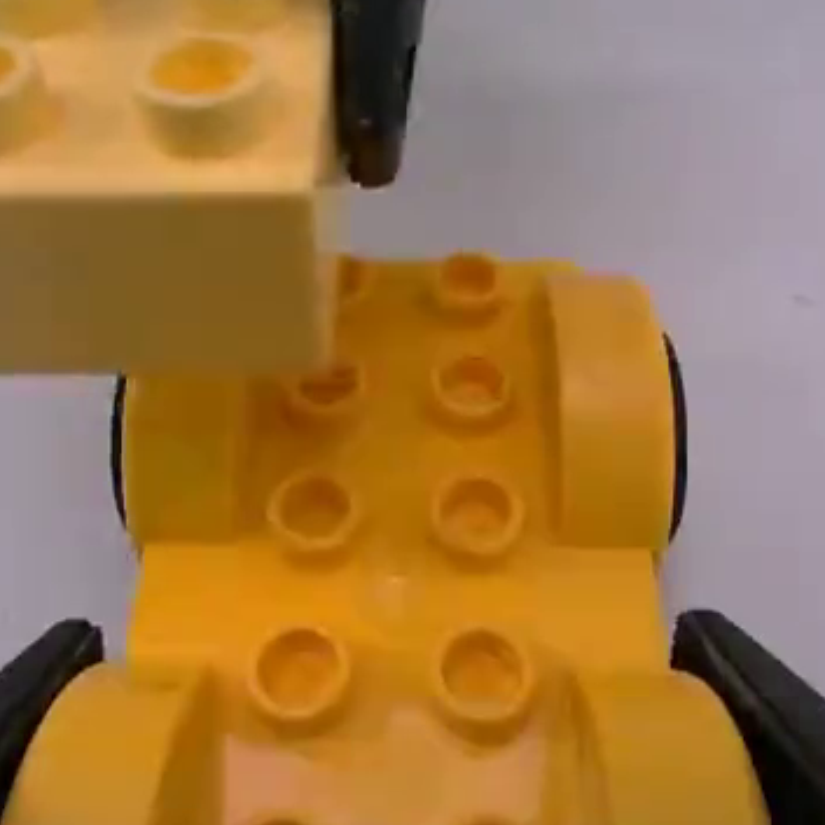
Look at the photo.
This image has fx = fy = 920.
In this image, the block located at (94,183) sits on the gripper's left.
